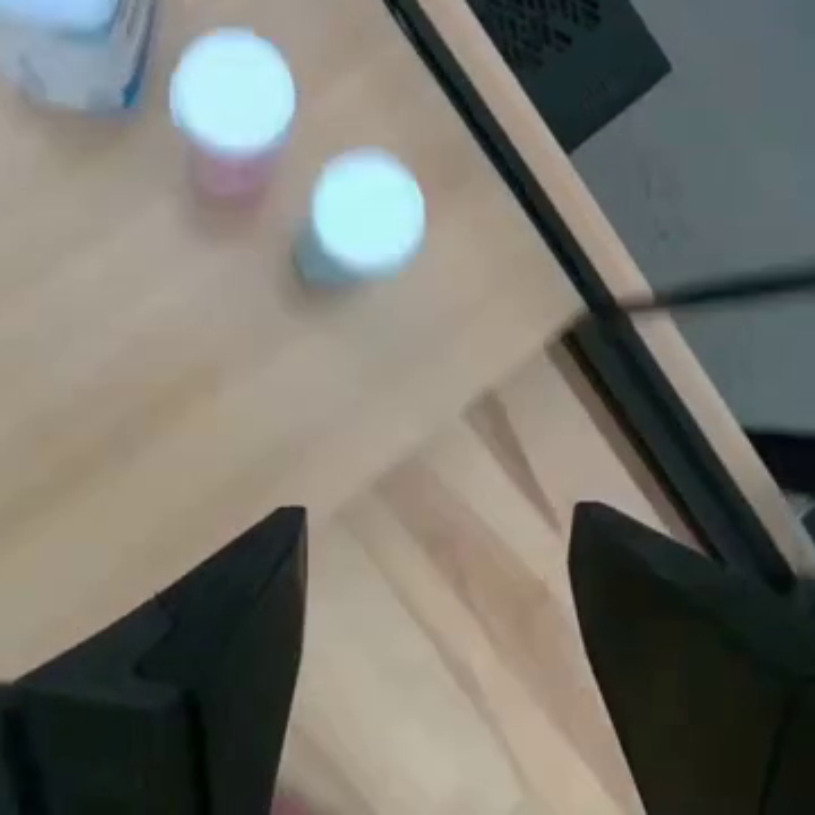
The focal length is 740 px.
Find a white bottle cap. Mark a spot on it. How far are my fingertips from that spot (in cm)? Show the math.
Where the fingertips would meet: pixel (445, 535), depth ≈ 10.9 cm
White bottle cap: pixel (234, 91), depth ≈ 16.2 cm
Ahead = object depth - fingertip depth = 16.2 - 10.9 = 5.3 cm
Right of the fingertips ≈ -4.1 cm
Down from the fingertips ≈ -8.9 cm
Straight-line distance = sqrt(ahead^2 + right^2 + down^2) = sqrt(5.3^2 + (-4.1)^2 + (-8.9)^2) = 11.1 cm
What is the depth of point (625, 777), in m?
0.313
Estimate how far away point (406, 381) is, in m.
0.238
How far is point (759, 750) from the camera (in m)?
0.061
